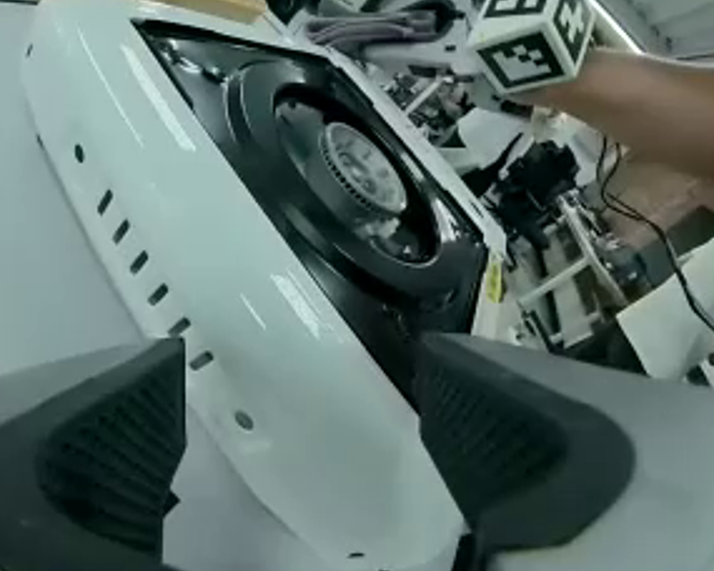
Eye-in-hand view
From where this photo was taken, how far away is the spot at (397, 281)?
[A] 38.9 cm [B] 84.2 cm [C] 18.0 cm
[C] 18.0 cm
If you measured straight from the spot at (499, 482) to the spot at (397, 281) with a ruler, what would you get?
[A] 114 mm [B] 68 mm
[A] 114 mm
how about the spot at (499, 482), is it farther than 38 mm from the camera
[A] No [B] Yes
[B] Yes
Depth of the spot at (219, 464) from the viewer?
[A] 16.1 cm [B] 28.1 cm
[A] 16.1 cm
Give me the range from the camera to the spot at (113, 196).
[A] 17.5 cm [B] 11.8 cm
[B] 11.8 cm
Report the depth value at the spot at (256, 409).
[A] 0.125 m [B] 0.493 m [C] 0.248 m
[A] 0.125 m
